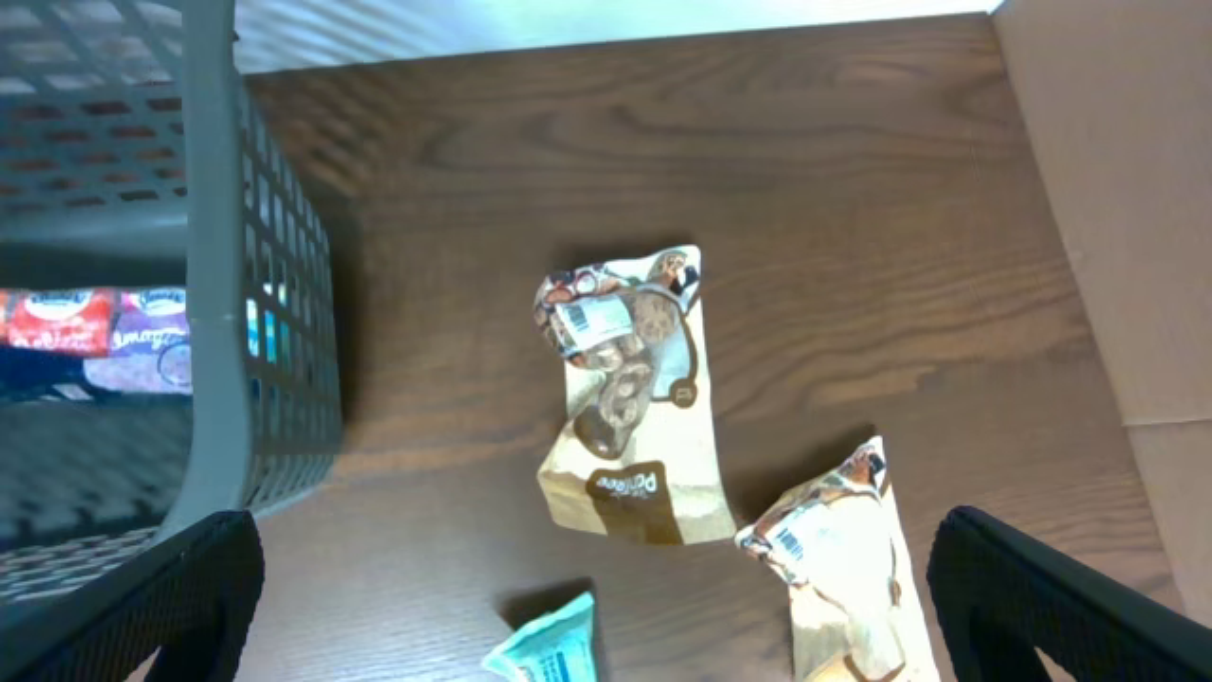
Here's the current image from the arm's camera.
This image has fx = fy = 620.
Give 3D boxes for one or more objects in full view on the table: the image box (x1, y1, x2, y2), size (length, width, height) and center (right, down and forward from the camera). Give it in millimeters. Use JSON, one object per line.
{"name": "brown and white snack pouch", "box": [534, 246, 735, 544], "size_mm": [221, 135, 53], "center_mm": [18, 42, 465]}

